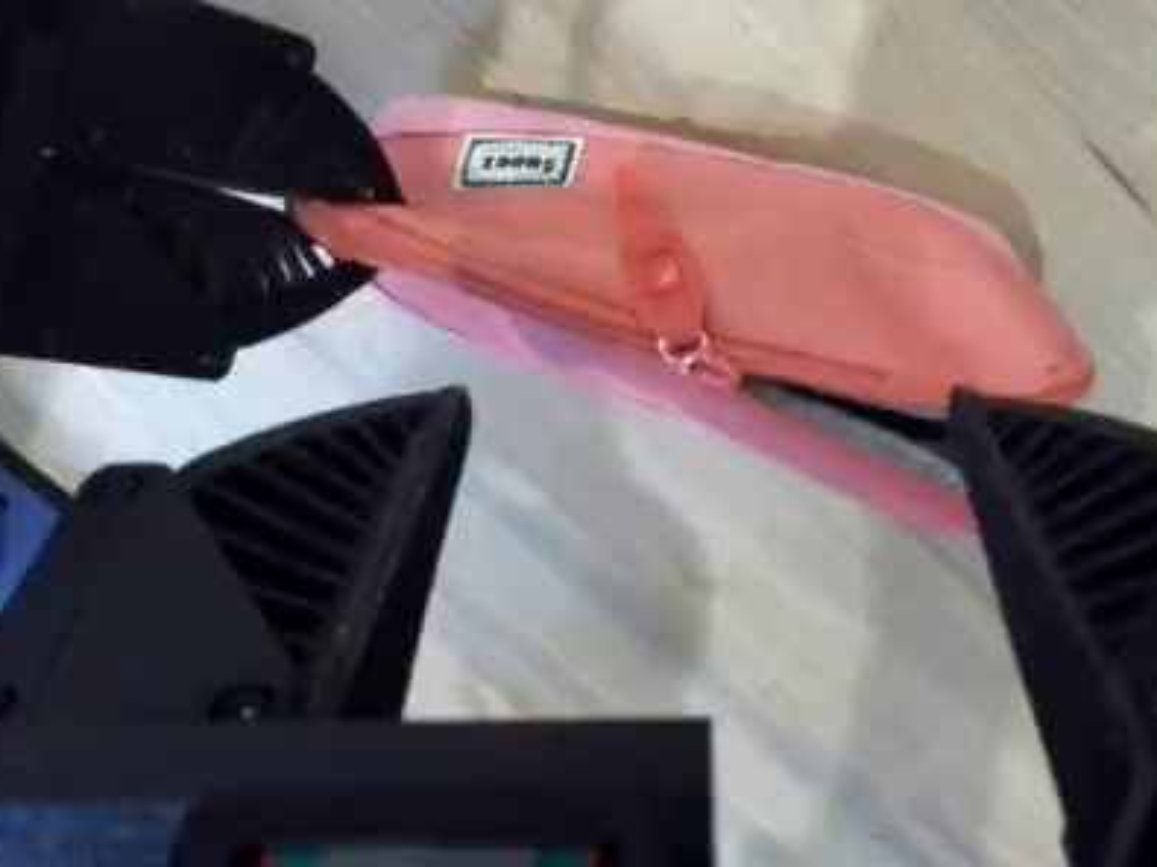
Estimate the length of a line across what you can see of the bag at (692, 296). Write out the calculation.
Physical size ≈ 7.9 cm
Edge pixels: (648, 403), (750, 156)
Size in pixels = √((750 - 648)² + (403 - 156)²) = 267 px
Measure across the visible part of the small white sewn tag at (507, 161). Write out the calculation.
Physical size ≈ 3.5 cm
Edge pixels: (461, 161), (578, 161)
Size in pixels = 578 - 461 = 117 px
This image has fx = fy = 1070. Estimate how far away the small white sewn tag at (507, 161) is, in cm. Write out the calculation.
Depth = focal length × physical size / size in pixels = 1070 × 3.5 / 117 = 32.0 cm
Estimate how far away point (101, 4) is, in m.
0.225
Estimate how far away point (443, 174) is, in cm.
31.5
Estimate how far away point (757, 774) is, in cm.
44.4
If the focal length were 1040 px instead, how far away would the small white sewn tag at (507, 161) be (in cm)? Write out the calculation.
Depth = focal length × physical size / size in pixels = 1040 × 3.5 / 117 = 31.1 cm
